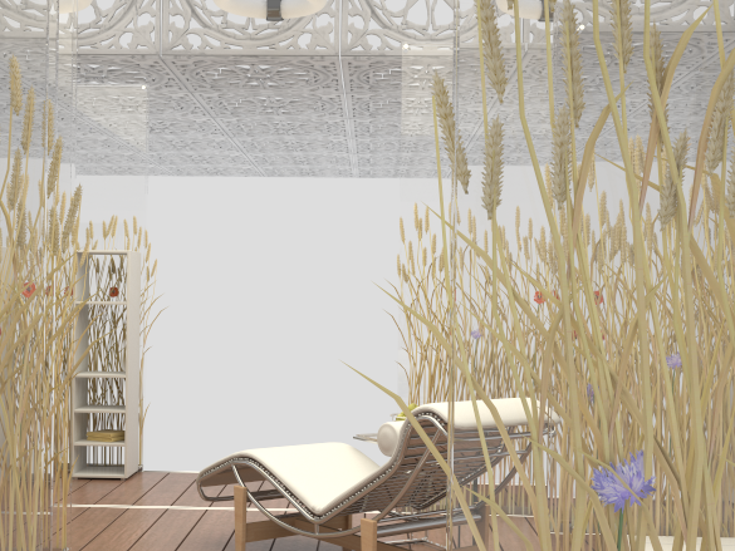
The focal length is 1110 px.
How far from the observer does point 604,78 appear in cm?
117

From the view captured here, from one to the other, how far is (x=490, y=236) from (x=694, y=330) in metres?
0.23

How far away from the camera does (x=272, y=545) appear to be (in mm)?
5346

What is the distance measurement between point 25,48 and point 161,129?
854cm

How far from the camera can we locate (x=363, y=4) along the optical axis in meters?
7.52

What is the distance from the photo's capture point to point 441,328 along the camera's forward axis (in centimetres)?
616

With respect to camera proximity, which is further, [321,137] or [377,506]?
[321,137]

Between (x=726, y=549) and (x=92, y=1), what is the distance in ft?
23.2

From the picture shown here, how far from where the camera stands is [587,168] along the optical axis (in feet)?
3.84

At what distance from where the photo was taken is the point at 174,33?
7.53 metres

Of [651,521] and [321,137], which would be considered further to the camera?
[321,137]

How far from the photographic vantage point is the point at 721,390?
1165 millimetres

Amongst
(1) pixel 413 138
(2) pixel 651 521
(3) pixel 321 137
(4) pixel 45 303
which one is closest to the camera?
(2) pixel 651 521

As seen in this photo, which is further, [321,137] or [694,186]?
[321,137]

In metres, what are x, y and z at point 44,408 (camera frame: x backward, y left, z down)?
(-2.46, 0.72, 0.30)

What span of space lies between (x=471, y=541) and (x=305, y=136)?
1009 cm

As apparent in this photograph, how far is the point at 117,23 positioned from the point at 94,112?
63cm

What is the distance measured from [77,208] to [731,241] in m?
1.66

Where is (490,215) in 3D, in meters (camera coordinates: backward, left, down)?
(-1.17, -0.13, -0.06)

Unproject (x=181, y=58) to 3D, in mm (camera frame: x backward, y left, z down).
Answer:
(-7522, 1257, -1468)

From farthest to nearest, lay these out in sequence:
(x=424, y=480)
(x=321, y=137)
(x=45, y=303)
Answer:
(x=321, y=137) > (x=424, y=480) > (x=45, y=303)

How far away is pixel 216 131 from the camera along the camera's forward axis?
1080 cm

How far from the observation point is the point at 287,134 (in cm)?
1102
